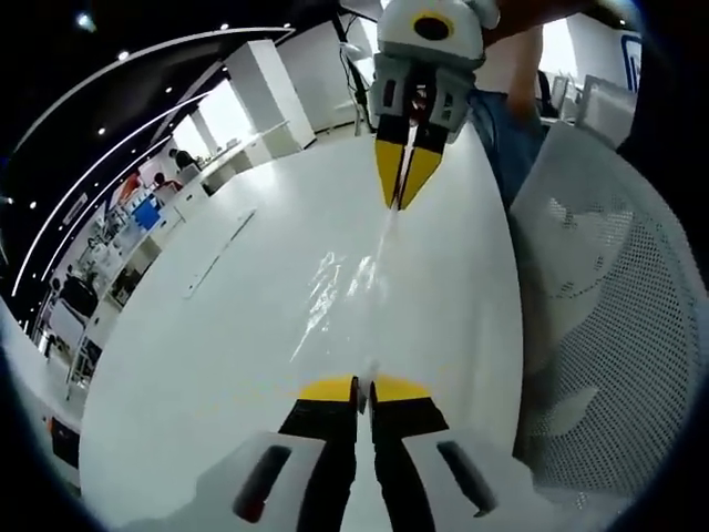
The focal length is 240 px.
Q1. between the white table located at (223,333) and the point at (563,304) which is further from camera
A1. The white table located at (223,333)

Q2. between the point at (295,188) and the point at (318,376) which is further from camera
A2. The point at (295,188)

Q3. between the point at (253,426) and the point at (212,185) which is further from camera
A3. The point at (212,185)

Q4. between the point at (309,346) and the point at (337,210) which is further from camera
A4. The point at (337,210)

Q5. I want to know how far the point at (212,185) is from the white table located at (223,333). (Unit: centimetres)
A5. About 294.0 cm

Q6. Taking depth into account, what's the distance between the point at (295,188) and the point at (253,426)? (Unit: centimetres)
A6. About 56.1 cm

